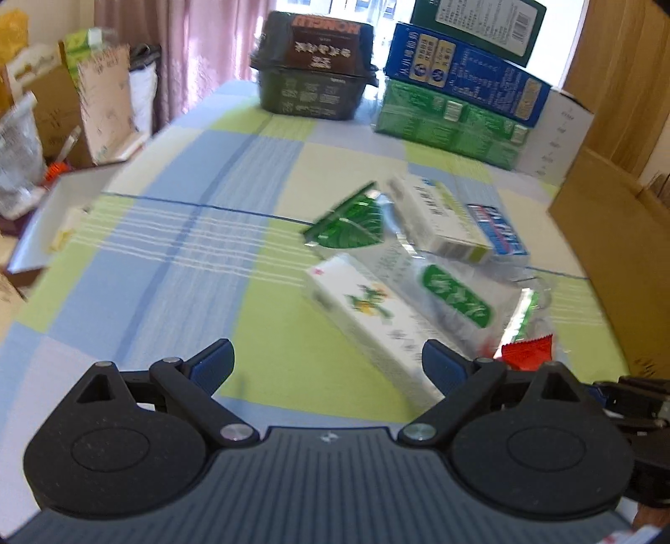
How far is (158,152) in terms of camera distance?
339 mm

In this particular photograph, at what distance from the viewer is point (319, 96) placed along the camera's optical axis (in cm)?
43.6

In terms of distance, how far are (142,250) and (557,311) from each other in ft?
1.34

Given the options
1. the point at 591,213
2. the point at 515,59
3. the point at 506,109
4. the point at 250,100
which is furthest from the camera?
the point at 250,100

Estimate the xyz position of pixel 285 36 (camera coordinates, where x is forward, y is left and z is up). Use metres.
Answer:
(0.357, 0.062, 0.332)

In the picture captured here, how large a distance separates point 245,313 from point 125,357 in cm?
9.1

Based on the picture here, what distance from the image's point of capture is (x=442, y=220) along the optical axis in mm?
263

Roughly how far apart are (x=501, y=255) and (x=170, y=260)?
0.29 meters

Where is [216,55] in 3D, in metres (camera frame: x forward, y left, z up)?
(1.155, 0.530, 0.996)

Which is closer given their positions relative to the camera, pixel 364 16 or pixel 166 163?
pixel 166 163

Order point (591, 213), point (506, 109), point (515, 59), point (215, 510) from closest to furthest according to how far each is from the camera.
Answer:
1. point (215, 510)
2. point (591, 213)
3. point (515, 59)
4. point (506, 109)

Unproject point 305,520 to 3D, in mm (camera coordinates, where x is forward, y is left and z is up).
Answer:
(38, 4, -41)

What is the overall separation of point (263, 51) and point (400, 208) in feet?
1.06

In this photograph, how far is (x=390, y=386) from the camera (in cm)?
19.0

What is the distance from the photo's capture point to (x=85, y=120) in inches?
26.35

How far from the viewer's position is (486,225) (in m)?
0.29

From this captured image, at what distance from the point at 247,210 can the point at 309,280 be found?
4.54 inches

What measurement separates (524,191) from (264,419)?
0.51 meters

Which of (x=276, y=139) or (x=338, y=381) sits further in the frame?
(x=276, y=139)

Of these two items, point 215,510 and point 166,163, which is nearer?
point 215,510

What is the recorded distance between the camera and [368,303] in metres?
0.20

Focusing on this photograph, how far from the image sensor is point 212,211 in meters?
0.28

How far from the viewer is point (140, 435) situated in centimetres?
5.2
